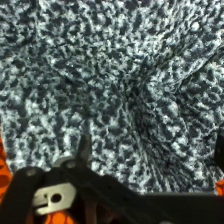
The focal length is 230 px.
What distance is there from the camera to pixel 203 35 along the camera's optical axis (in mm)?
239

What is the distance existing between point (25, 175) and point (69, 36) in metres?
0.162

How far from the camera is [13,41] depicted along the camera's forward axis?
22.6 centimetres

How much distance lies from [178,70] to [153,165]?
0.332 feet

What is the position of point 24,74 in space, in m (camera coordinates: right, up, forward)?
(-0.080, 0.034, 0.206)

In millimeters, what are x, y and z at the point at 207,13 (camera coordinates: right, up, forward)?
(98, 101, 238)

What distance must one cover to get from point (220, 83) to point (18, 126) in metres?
0.205

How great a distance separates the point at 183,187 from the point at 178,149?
0.039 metres

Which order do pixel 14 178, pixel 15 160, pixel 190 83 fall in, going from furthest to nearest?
1. pixel 190 83
2. pixel 15 160
3. pixel 14 178

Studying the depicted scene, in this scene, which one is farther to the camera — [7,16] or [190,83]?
[190,83]

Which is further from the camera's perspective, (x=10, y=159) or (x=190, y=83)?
(x=190, y=83)

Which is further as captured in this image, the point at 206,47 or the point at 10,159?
the point at 206,47

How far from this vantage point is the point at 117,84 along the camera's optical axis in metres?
0.264

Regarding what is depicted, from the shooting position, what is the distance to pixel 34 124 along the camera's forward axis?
0.188 meters

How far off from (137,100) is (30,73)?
117 mm

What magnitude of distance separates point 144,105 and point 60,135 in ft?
0.326

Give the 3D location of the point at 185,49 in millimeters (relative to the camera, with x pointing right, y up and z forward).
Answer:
(77, 65, 240)

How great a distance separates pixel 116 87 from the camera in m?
0.214

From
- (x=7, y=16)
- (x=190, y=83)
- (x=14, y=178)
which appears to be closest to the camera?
(x=14, y=178)

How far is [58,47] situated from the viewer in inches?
9.12

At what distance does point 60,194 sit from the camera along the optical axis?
11.4 centimetres

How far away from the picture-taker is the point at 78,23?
0.220 m

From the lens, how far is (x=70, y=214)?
0.111m
